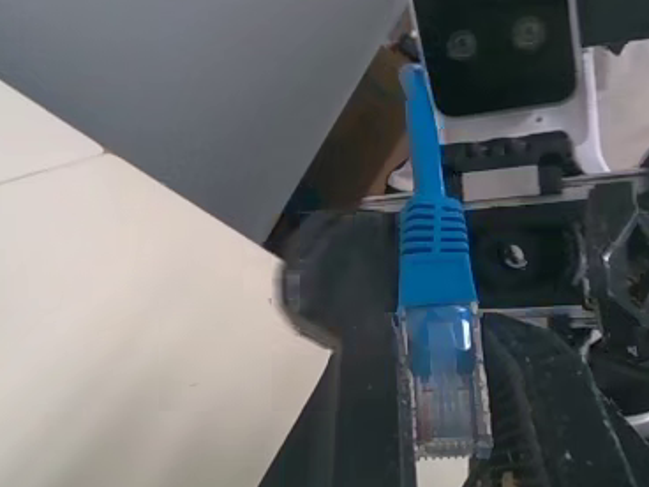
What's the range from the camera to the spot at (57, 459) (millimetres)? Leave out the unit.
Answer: 361
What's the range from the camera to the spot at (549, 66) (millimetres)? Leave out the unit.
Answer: 181
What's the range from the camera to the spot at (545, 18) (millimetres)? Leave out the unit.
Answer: 174
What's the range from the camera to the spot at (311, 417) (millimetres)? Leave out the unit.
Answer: 74
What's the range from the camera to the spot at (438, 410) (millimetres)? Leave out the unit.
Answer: 88
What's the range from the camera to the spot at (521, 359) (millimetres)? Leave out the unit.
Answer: 80
